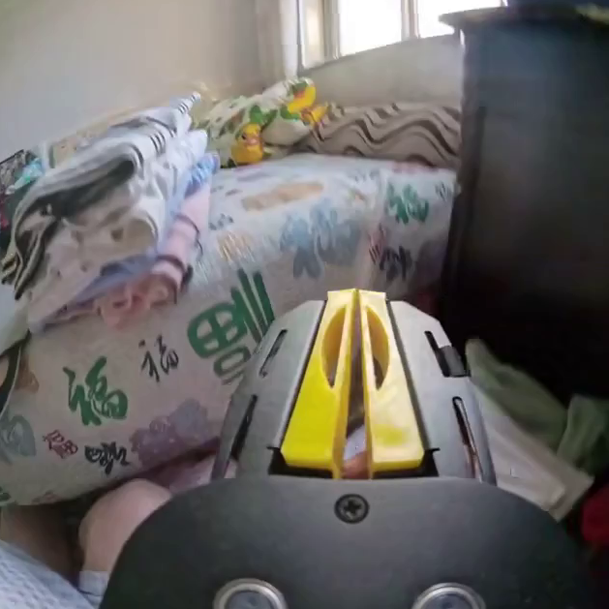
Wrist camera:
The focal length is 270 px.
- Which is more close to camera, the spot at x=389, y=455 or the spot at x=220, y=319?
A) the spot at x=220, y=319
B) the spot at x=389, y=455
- B
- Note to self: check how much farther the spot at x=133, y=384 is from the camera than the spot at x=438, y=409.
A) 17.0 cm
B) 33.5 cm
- B
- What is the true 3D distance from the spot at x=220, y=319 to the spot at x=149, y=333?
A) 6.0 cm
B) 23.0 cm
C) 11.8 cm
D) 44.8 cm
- C
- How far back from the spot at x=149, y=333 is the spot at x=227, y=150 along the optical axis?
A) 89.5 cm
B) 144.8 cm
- A
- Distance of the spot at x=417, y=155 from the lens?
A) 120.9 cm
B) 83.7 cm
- B
